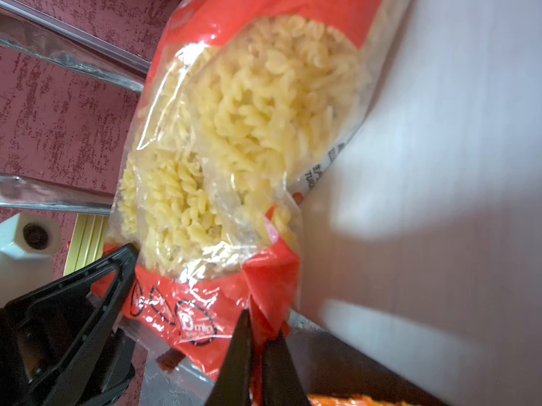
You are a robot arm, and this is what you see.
The alignment correction needed for the outer red spaghetti pack at x=274, y=47 in the end effector's frame is 8 millimetres to the right and 89 millimetres up.
